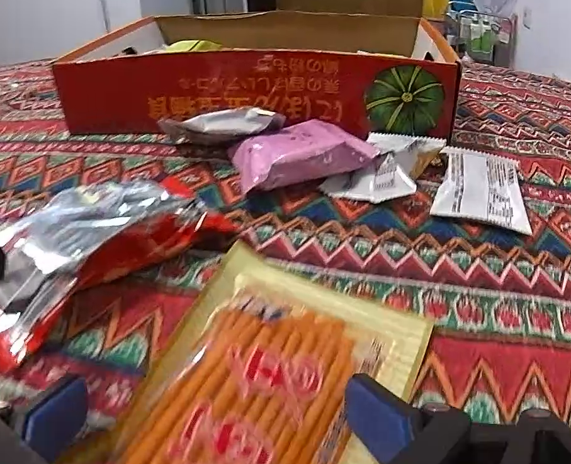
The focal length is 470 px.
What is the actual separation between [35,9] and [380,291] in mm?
3221

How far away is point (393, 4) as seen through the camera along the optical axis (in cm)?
105.2

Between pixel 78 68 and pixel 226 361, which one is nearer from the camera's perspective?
pixel 226 361

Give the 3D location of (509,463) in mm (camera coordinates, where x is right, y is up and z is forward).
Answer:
(40, -38, 67)

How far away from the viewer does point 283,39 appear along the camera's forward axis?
20.05 inches

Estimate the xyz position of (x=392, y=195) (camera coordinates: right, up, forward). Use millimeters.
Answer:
(61, 21, 261)

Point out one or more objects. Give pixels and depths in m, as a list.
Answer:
- red patterned cloth [563,321]: 0.192 m
- silver pouch [223,124]: 0.298 m
- pink packet [299,153]: 0.268 m
- open orange cardboard box [254,94]: 0.333 m

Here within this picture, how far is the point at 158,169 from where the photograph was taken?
1.029 ft

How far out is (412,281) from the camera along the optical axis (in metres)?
0.216

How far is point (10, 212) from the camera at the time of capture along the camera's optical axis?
0.273 m

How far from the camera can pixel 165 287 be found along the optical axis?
0.213m

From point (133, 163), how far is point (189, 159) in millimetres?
41

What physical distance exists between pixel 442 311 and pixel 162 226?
13.5cm

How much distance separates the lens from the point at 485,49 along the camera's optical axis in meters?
1.665

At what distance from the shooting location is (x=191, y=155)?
33.0 centimetres

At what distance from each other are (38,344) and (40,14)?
3.169m

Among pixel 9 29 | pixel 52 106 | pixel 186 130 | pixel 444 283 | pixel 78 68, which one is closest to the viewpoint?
pixel 444 283

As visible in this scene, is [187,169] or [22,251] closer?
[22,251]
